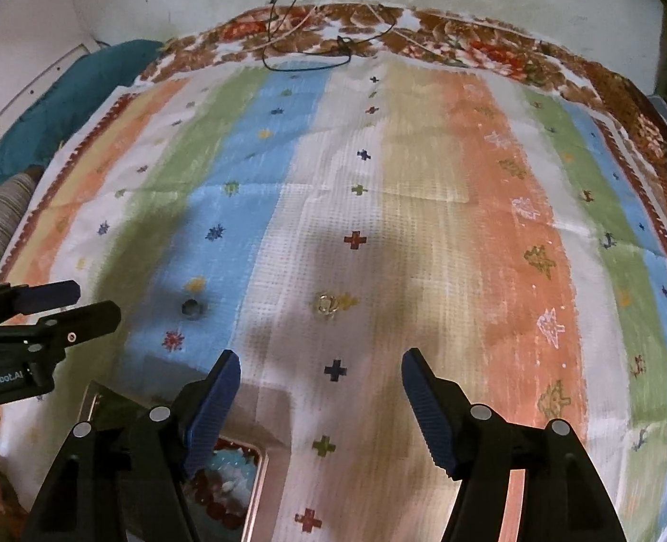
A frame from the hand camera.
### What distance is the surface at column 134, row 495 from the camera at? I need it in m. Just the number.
0.039

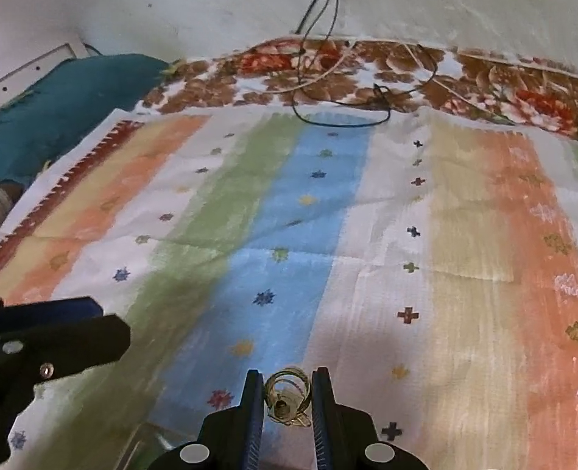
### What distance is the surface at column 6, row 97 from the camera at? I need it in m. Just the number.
0.830

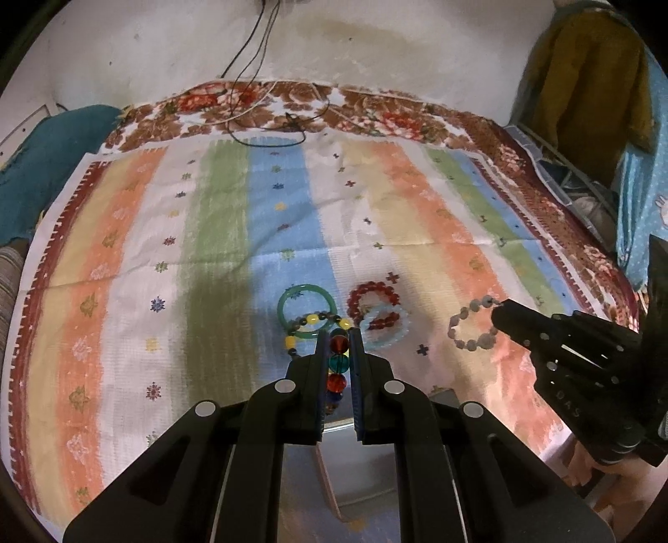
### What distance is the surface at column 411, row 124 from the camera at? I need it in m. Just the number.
0.752

